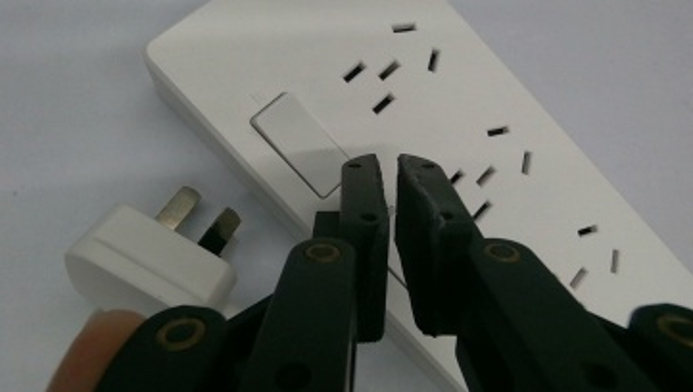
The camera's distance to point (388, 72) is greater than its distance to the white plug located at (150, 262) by 3.3 cm.
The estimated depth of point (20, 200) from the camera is 12.1 cm.
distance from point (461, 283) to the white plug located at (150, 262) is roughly 6.7 cm
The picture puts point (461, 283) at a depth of 7.6 cm.
